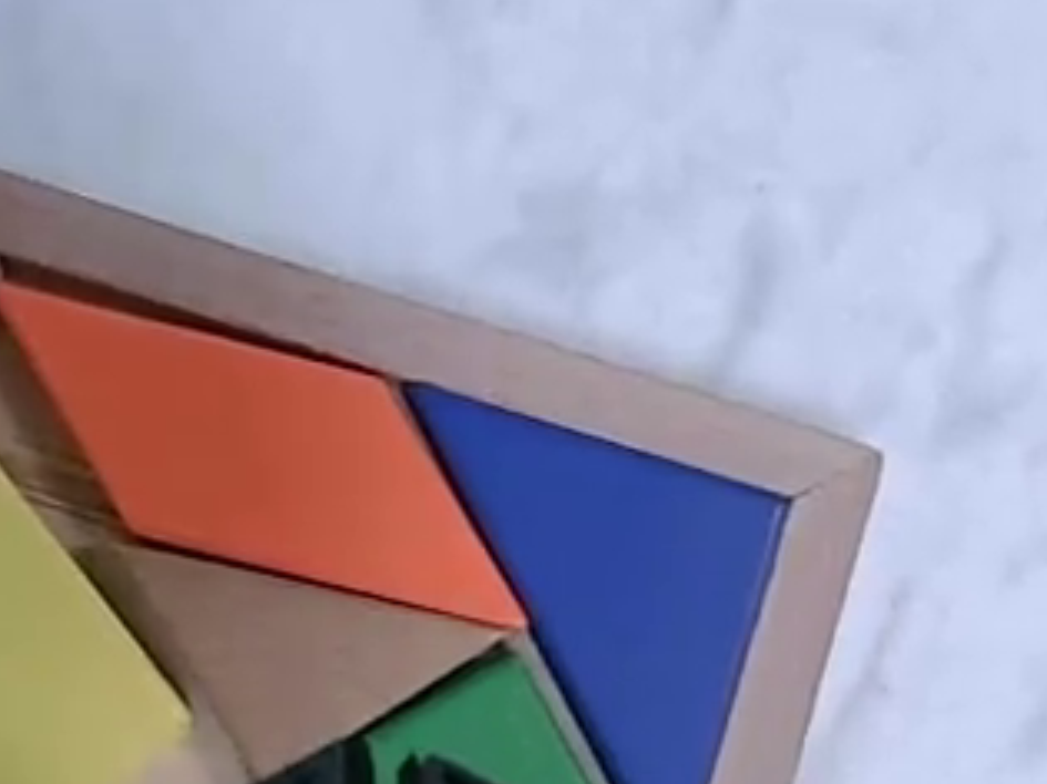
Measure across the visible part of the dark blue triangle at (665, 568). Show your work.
True span ≈ 3.6 cm
Edges: (534, 638), (790, 503)
Span in pixels = √((790 − 534)² + (638 − 503)²) = 289 px
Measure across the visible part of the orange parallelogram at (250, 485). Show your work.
True span ≈ 2.6 cm
Edges: (230, 563), (284, 353)
Span in pixels = √((284 − 230)² + (563 − 353)²) = 217 px
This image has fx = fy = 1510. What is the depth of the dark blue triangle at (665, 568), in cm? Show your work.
Depth = focal length × true span / span in pixels = 1510 × 3.6 / 289 = 18.8 cm
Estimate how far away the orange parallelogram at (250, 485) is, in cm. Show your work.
Depth = focal length × true span / span in pixels = 1510 × 2.6 / 217 = 18.1 cm
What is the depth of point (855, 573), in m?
0.192
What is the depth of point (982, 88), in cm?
19.7
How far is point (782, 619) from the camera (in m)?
0.186
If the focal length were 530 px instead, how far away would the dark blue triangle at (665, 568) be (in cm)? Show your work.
Depth = focal length × true span / span in pixels = 530 × 3.6 / 289 = 6.6 cm
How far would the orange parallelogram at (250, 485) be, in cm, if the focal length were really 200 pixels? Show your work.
Depth = focal length × true span / span in pixels = 200 × 2.6 / 217 = 2.4 cm
